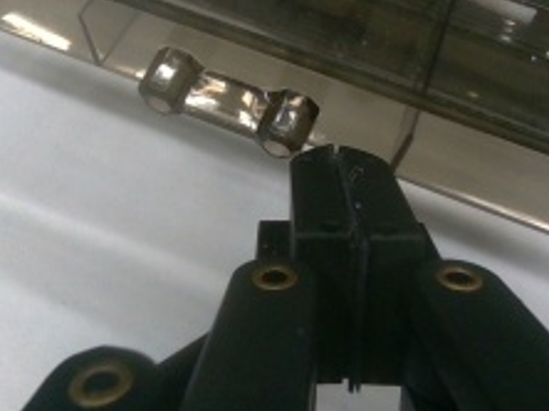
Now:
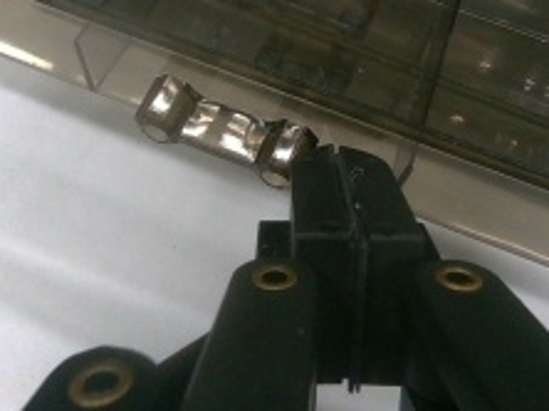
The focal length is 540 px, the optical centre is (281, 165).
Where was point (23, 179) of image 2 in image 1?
[30, 153]
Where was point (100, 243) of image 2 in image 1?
[107, 214]
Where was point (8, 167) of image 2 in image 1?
[15, 141]
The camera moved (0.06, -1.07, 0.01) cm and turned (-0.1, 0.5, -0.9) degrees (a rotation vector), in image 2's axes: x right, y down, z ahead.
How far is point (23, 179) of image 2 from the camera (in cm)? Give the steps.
Same point in image 1: (30, 153)
Lens distortion: small
Corrected for the turn = (30, 153) rotated by (0.1, -0.5, 0.9) degrees = (24, 148)
Parallax in y = 148 - 179 = -31 px
Pixels from centre = 148 - 165 = -17 px
Depth = (focal length × move down - pixels from centre × move ahead) / parallax = (540 × (-1.07) - (-17) × 0.01) / (-31) = (-577.8 - (-0.17)) / (-31) = -577.63 / (-31) = 18.6 cm
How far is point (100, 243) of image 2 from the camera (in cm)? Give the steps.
Same point in image 1: (107, 214)
Lens distortion: small
Corrected for the turn = (107, 214) rotated by (0.1, -0.5, 0.9) degrees = (101, 210)
Parallax in y = 210 - 243 = -33 px
Pixels from centre = 210 - 165 = 45 px
Depth = (focal length × move down - pixels from centre × move ahead) / parallax = (540 × (-1.07) - 45 × 0.01) / (-33) = (-577.8 - 0.45) / (-33) = -578.25 / (-33) = 17.5 cm
